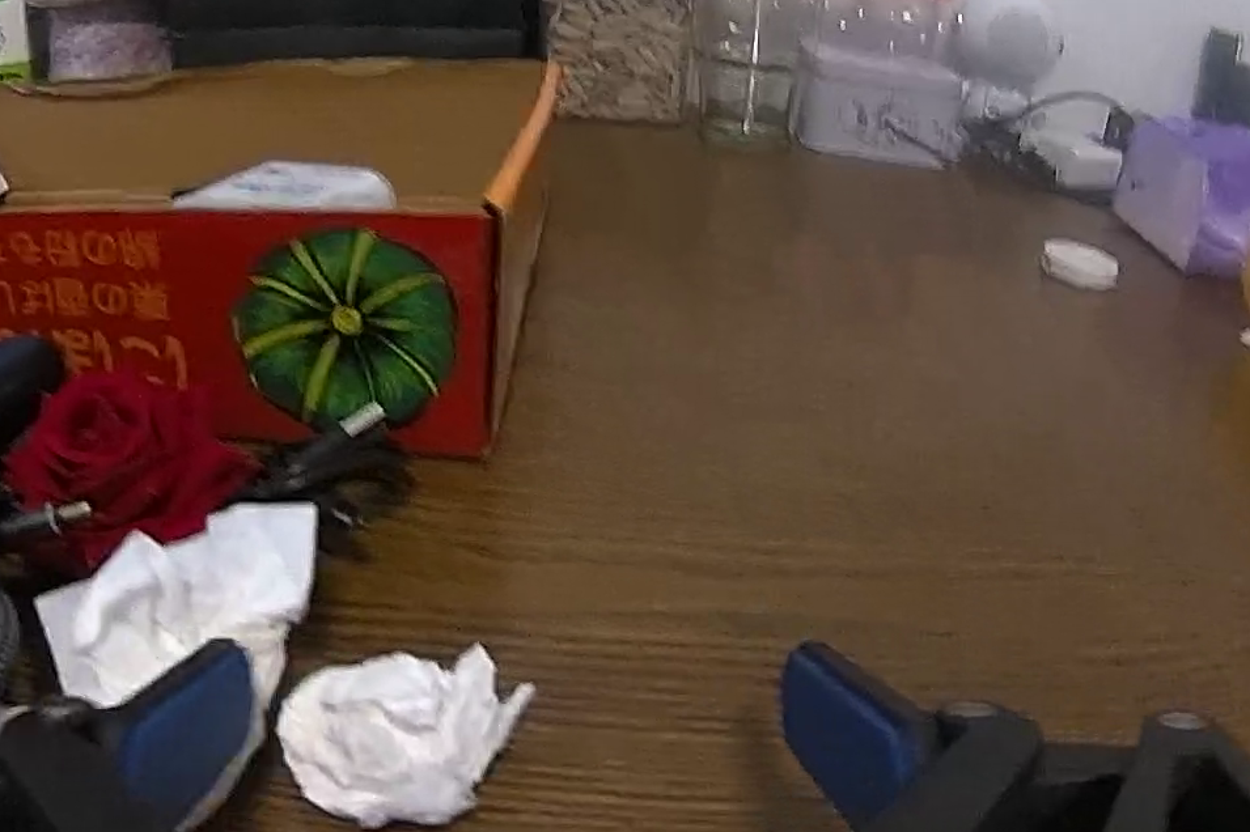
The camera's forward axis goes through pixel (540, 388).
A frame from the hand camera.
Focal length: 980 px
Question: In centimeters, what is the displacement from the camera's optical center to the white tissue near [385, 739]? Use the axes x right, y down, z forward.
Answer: (-2.4, 5.5, 16.2)

